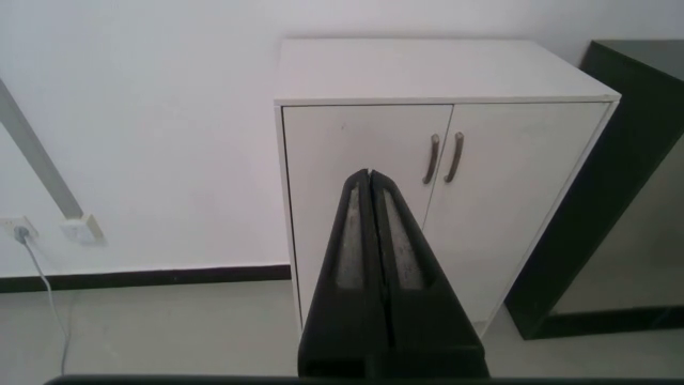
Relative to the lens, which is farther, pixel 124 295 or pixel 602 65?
pixel 124 295

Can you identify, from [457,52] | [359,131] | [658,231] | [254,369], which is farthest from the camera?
[254,369]

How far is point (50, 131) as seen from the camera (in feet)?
2.36

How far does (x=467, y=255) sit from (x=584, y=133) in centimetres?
29.0

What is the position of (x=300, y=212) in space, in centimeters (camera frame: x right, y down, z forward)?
(-6.2, 2.5, 55.4)

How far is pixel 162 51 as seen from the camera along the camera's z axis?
64.1cm

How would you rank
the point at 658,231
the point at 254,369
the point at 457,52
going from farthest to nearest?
1. the point at 254,369
2. the point at 658,231
3. the point at 457,52

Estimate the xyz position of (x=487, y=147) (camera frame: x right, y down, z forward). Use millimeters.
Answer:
(220, -73, 521)

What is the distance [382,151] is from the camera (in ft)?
1.64

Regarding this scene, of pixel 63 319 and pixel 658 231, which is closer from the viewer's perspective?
pixel 658 231

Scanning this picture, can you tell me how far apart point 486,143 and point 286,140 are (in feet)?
0.96

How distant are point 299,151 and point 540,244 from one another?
27.21 inches

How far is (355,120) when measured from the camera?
462 millimetres

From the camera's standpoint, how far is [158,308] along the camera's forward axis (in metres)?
1.00

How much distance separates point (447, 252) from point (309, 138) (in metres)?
0.37

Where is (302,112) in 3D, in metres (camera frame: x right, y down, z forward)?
(-0.047, -0.105, 0.444)

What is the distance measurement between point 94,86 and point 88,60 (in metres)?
0.05

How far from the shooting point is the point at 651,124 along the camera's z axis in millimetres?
579

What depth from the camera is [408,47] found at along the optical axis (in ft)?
2.00

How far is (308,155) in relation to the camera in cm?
48.7

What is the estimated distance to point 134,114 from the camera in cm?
71.1

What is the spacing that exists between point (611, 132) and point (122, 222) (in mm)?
1105
